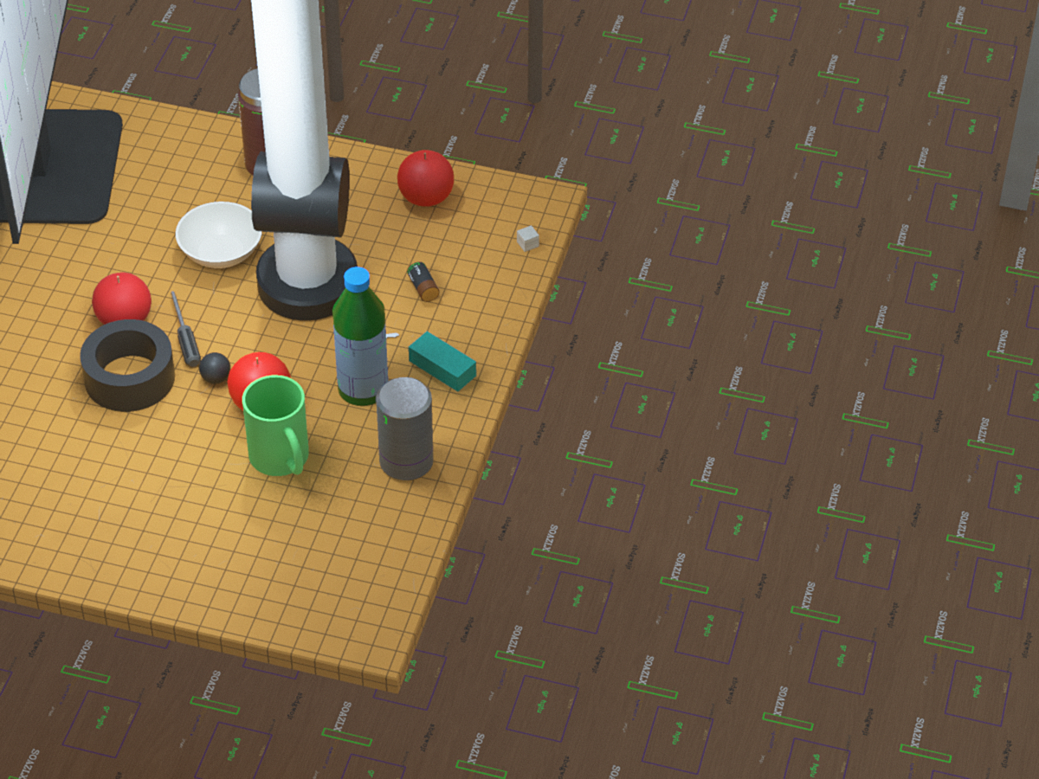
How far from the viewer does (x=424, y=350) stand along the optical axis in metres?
3.286

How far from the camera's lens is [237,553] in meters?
3.100

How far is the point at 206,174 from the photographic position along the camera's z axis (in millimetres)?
3539

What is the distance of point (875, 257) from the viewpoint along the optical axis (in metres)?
4.745

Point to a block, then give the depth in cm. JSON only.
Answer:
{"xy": [442, 361], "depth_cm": 327.3}

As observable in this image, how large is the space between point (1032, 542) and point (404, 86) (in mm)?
1546

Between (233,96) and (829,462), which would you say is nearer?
(829,462)

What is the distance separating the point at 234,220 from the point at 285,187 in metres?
0.252

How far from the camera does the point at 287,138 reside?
3153 millimetres

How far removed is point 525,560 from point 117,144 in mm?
1089

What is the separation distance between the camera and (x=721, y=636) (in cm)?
416.9

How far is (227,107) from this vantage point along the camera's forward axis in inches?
197.15

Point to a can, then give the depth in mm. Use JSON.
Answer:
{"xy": [404, 428], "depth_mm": 3101}

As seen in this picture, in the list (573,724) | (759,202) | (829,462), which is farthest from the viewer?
(759,202)

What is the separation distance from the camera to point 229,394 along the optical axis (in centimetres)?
322.5

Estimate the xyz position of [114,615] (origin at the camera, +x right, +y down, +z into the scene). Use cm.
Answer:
(-47.1, 26.3, 304.3)

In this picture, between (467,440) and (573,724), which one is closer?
(467,440)

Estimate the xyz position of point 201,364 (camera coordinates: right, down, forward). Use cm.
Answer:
(-39.6, -3.1, 326.1)

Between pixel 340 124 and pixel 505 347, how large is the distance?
1.742 m
